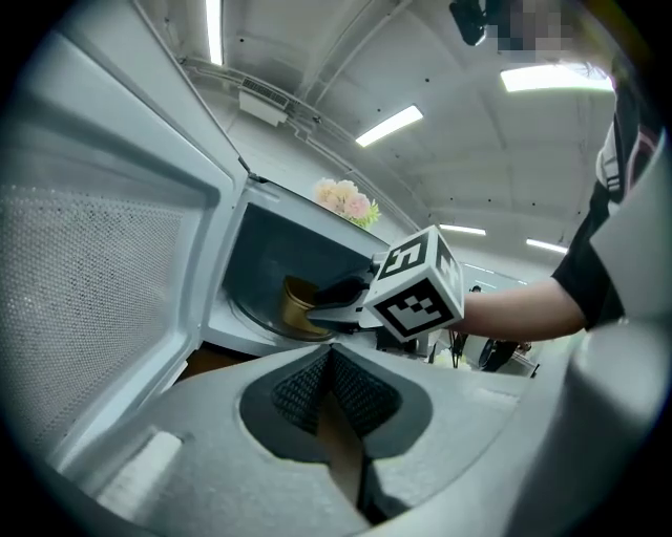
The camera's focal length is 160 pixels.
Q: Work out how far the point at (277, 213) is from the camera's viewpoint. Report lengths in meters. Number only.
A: 0.18
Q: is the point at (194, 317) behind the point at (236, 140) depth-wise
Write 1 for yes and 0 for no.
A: 0
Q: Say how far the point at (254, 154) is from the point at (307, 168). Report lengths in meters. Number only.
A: 1.10
